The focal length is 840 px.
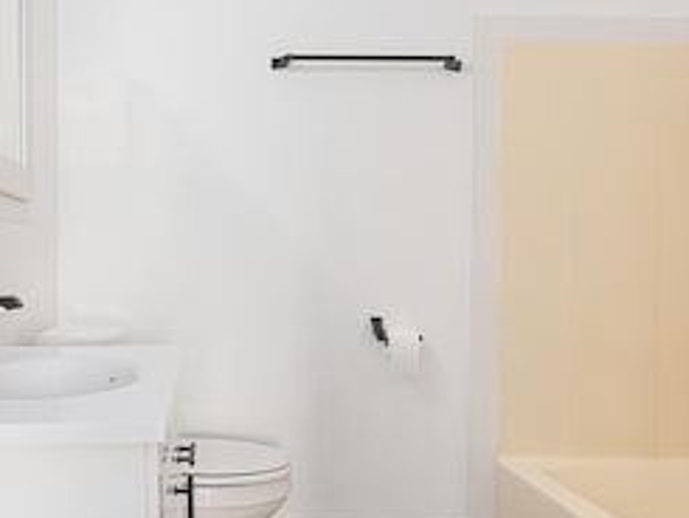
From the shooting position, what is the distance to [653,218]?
9.63 feet

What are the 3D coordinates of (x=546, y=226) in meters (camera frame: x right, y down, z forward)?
(0.63, -0.10, 2.88)

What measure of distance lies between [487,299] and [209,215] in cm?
93

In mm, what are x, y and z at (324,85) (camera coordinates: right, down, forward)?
(-78, -548, 2709)

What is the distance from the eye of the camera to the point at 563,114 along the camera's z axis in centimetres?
289

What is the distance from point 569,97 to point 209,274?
4.25 ft

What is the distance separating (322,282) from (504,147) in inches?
28.9

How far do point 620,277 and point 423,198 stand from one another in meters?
0.69

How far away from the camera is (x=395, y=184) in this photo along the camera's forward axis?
276 cm

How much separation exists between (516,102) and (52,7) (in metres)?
1.50

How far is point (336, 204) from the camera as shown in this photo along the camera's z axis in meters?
2.72

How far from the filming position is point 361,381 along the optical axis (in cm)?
274

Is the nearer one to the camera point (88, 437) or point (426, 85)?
point (88, 437)

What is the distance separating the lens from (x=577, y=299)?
2891mm

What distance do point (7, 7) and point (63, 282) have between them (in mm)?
1148

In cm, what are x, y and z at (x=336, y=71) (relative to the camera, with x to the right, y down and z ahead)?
(-4, -59, 271)

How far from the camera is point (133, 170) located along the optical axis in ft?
8.52

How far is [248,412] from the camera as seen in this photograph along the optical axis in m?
2.66

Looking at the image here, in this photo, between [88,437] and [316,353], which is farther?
[316,353]

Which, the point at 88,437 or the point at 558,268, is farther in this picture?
the point at 558,268

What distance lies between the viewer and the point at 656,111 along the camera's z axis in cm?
295
